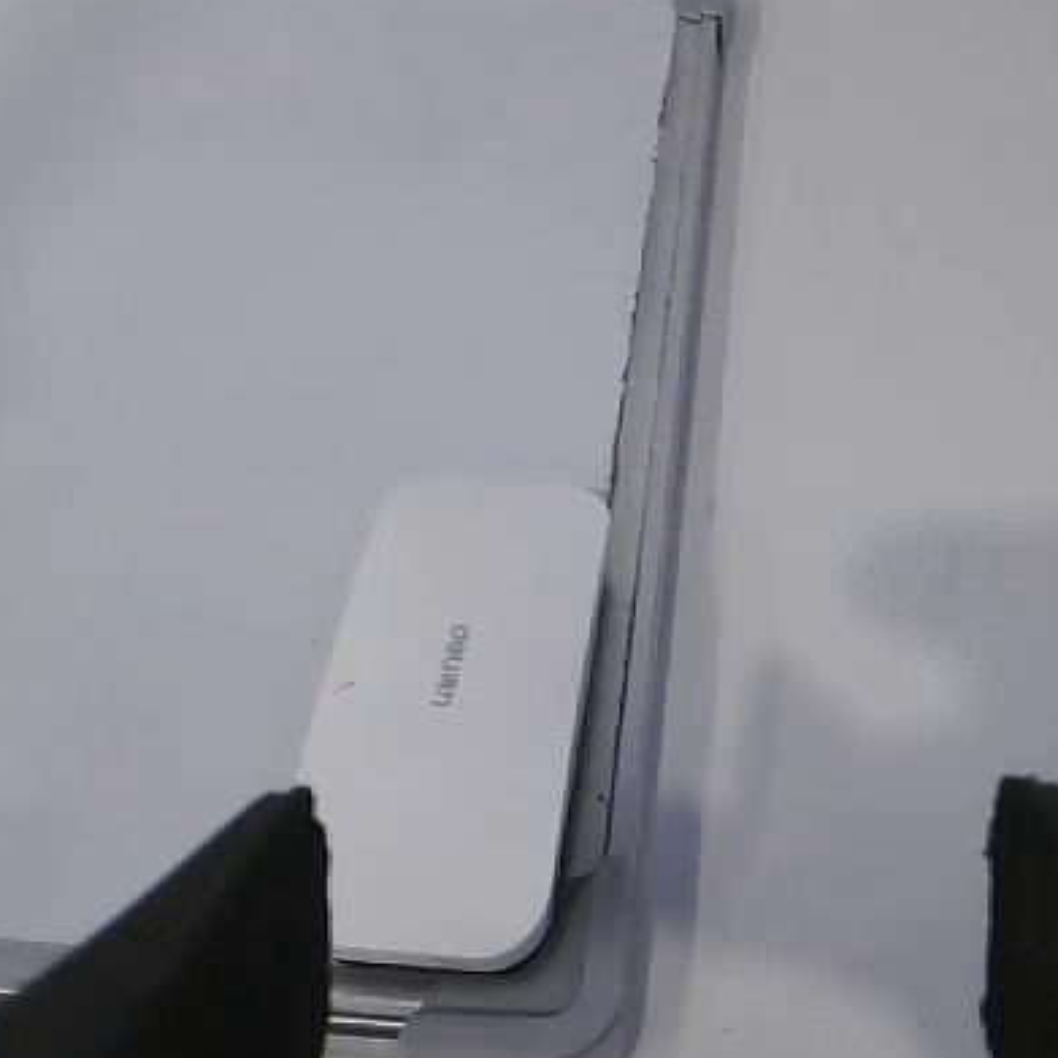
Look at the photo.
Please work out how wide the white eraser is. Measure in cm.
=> 6.0 cm.
